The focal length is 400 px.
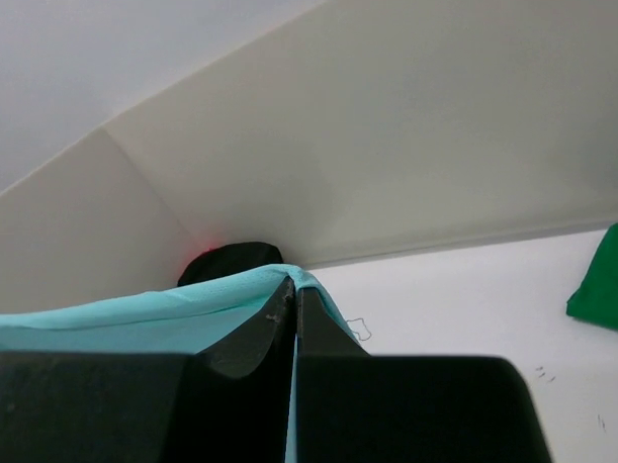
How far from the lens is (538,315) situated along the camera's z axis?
2.089ft

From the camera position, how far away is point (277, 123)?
81.0cm

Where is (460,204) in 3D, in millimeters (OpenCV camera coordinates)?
(312, -55, 810)

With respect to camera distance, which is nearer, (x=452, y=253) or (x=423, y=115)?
(x=423, y=115)

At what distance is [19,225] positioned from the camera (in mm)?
797

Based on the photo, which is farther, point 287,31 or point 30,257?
point 30,257

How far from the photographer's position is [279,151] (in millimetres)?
856

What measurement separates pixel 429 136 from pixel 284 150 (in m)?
0.299

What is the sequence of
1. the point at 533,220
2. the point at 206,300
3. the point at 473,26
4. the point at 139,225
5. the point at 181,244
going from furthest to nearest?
the point at 181,244 → the point at 139,225 → the point at 533,220 → the point at 473,26 → the point at 206,300

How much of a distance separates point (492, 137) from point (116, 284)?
87.8 cm

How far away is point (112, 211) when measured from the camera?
0.973 meters

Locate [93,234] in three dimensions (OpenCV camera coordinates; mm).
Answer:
(-501, 6, 924)

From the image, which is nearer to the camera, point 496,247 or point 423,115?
point 423,115

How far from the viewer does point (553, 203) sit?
746 mm

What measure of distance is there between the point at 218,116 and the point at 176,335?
726mm

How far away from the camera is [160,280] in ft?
3.476

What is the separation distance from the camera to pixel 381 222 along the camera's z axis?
906mm

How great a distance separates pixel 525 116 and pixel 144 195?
0.901m

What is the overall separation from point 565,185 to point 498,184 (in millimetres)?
115

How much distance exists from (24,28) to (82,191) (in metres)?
0.382

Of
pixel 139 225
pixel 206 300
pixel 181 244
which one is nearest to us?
pixel 206 300

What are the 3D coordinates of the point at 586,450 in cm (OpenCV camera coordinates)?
(33.9, 26.8, 47.5)

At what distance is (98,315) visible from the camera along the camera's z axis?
204mm
